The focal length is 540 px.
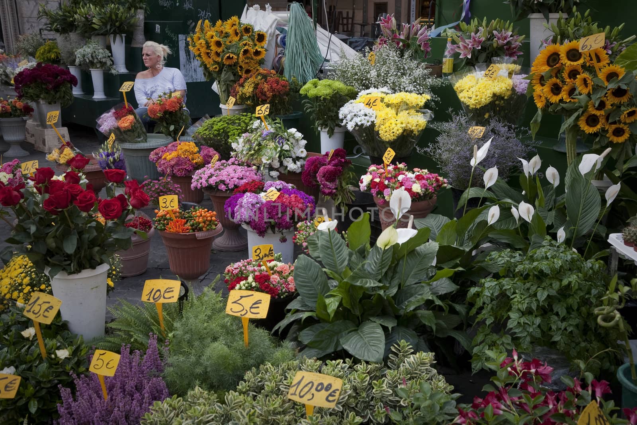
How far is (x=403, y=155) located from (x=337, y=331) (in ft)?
6.52

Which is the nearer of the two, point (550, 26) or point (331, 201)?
point (550, 26)

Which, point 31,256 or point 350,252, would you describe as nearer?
point 31,256

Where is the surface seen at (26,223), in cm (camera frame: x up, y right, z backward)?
(-5, -123, -225)

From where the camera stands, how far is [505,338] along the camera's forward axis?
2.20 metres

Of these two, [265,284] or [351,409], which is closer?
[351,409]

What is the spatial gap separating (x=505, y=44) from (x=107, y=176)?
2.89 meters

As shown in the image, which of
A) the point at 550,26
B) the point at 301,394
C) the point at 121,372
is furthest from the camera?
the point at 550,26

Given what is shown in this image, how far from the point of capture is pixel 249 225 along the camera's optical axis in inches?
137

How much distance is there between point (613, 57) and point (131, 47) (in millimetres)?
6744

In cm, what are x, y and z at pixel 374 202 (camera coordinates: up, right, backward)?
(7, 43, -408)

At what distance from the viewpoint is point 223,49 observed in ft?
17.9

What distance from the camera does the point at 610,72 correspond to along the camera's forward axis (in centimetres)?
274

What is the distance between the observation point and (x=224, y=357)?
2.01m

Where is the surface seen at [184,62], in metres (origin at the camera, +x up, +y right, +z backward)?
(2.37, -2.12, -8.46)

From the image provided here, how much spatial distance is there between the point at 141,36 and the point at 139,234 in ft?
20.7

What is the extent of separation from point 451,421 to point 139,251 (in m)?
2.78

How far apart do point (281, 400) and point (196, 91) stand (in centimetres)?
737

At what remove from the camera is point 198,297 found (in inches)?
107

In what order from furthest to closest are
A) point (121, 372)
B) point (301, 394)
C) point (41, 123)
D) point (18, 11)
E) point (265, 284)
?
point (18, 11) > point (41, 123) > point (265, 284) > point (121, 372) > point (301, 394)

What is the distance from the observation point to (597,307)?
2057 millimetres

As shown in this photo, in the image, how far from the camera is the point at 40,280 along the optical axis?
282cm

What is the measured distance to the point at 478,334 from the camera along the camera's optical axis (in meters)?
2.31
